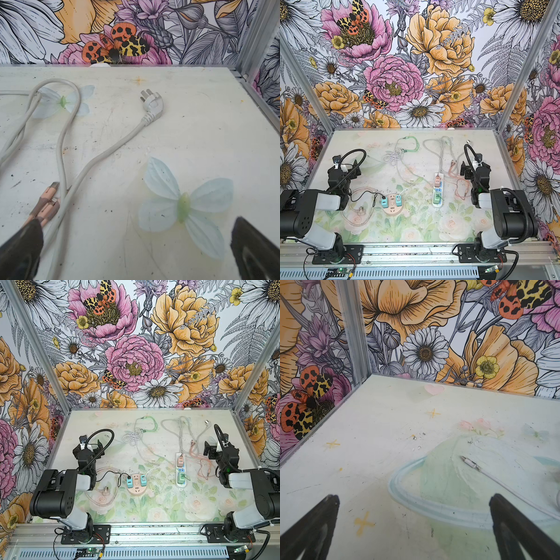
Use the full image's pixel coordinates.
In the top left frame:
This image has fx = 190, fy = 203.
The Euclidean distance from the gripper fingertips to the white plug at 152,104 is 208 millimetres.
